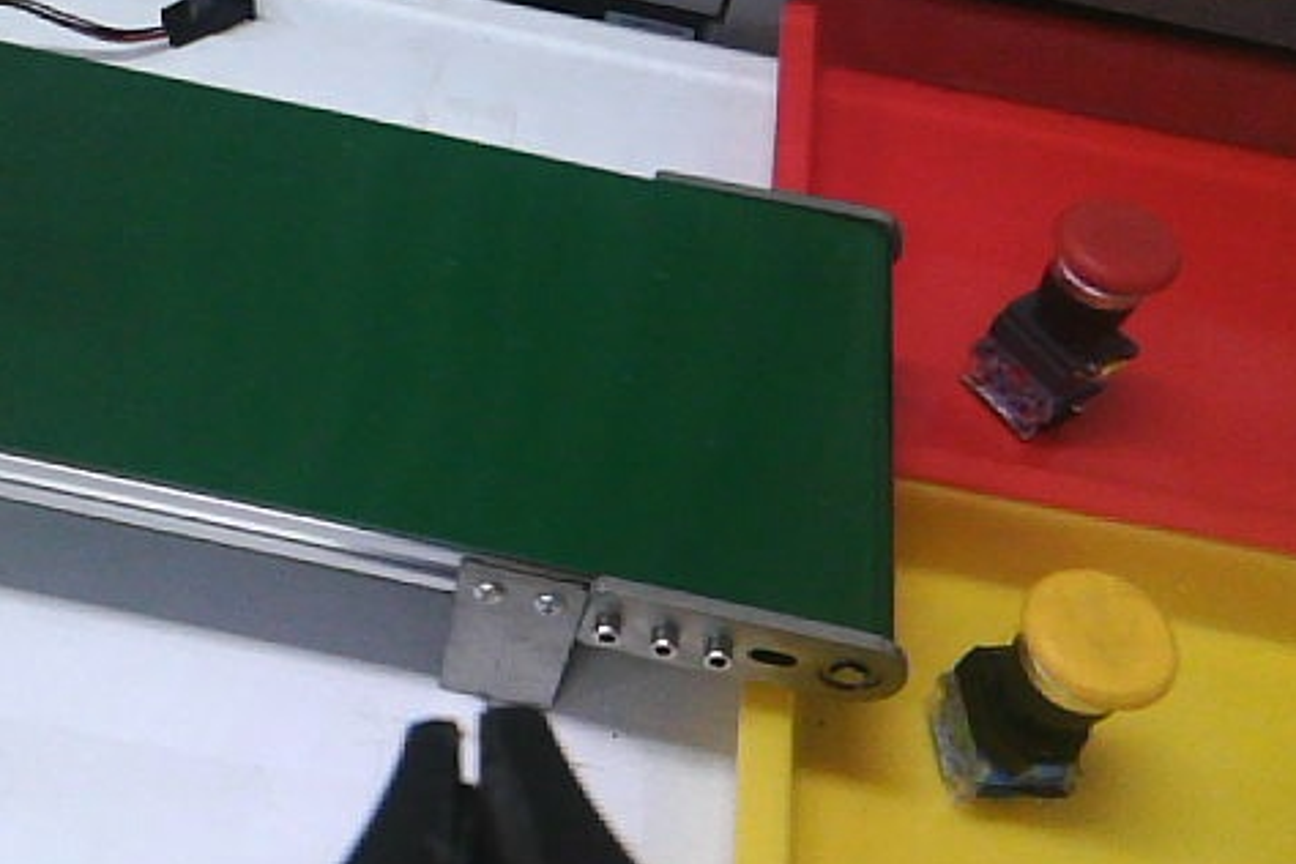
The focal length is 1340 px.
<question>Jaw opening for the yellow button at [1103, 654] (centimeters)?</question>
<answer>3.7 centimeters</answer>
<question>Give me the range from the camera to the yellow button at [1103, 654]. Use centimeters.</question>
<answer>32.8 centimeters</answer>
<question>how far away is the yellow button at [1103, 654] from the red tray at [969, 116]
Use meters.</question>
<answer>0.306 meters</answer>
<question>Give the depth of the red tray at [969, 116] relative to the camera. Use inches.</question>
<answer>22.2 inches</answer>
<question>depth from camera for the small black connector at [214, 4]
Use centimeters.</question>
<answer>54.1 centimeters</answer>
